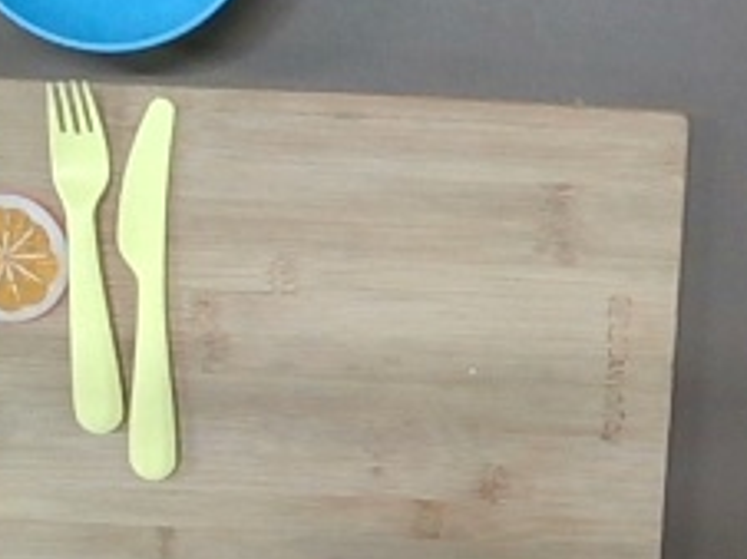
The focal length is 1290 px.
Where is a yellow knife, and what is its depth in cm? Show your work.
Position in the image: (147, 186)
Endpoints: (144, 114), (148, 478)
Size in the image = √((148 - 144)² + (478 - 114)²) = 364 px
True size ≈ 16.6 cm
Depth = focal length × true size / size in the image = 1290 × 16.6 / 364 = 58.8 cm
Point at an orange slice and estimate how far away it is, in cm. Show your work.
Position in the image: (8, 259)
Endpoints: (4, 196), (4, 319)
Size in the image = 319 - 196 = 123 px
True size ≈ 5.5 cm
Depth = focal length × true size / size in the image = 1290 × 5.5 / 123 = 57.7 cm
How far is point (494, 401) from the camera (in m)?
0.591
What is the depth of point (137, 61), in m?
0.577
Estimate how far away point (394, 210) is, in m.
0.577
